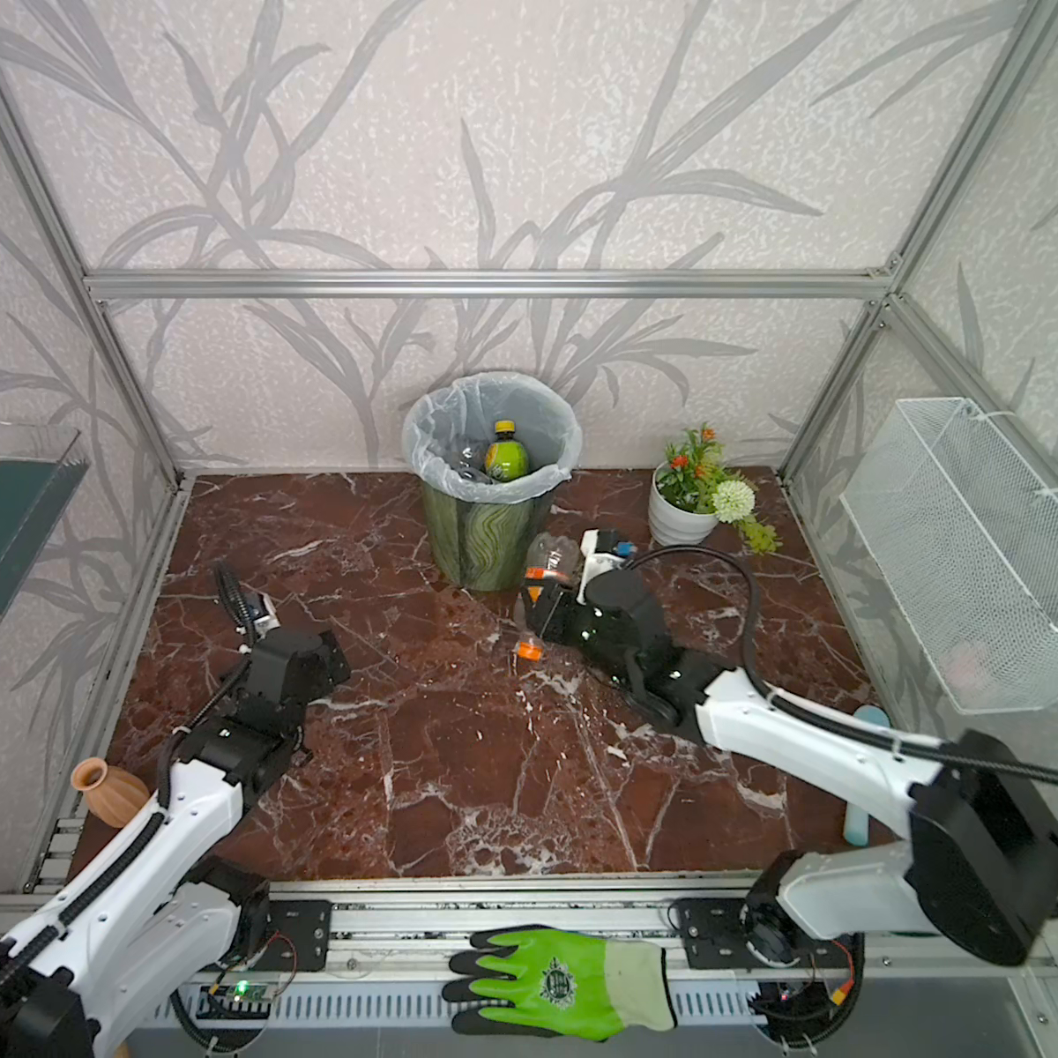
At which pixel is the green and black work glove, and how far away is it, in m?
(542, 980), 0.708 m
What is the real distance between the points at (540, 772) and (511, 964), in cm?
22.7
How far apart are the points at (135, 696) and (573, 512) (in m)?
0.769
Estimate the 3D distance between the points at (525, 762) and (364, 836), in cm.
23.1
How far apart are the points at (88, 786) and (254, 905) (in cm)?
24.7
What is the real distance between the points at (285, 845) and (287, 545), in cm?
48.6
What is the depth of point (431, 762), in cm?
88.8
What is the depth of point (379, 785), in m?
0.865
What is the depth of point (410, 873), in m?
0.802
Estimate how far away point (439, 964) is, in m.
0.742
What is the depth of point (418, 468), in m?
0.876
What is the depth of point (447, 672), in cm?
97.2
